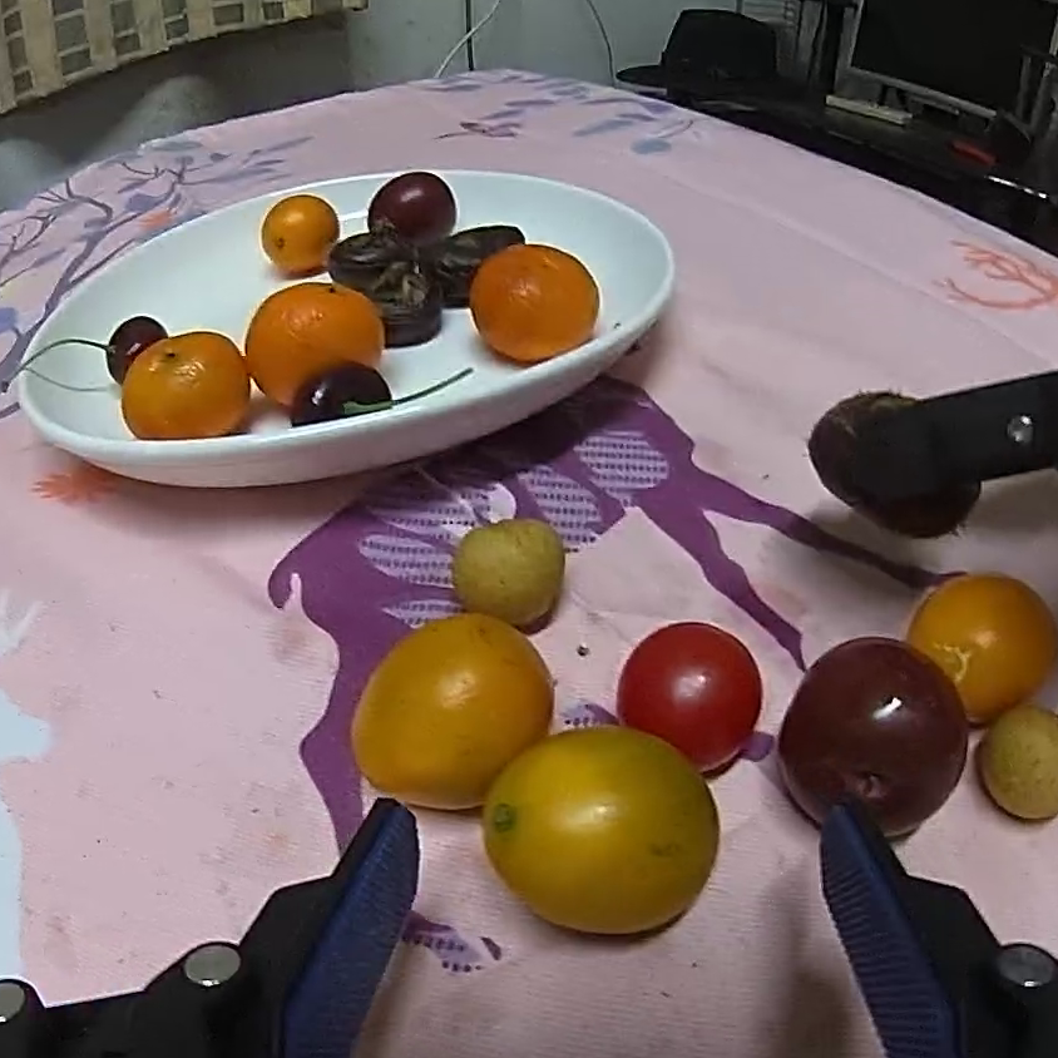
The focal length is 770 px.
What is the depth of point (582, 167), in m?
0.424
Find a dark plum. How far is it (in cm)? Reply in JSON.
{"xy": [874, 735], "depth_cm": 13.2}
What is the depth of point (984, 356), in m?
0.288
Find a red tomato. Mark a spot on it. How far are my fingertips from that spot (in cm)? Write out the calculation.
Where the fingertips would meet: pixel (616, 823), depth ≈ 13.1 cm
Red tomato: pixel (692, 695), depth ≈ 14.7 cm
Forward = object depth - fingertip depth = 14.7 - 13.1 = 1.6 cm
Right of the fingertips ≈ 1.5 cm
Down from the fingertips ≈ -2.1 cm
Straight-line distance = √(forward² + right² + down²) = √(1.6² + 1.5² + (-2.1)²) = 3.0 cm
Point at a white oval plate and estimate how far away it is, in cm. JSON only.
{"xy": [629, 225], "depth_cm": 29.3}
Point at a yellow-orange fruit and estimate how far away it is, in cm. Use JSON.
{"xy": [601, 829], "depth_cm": 11.6}
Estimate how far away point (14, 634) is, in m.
0.171
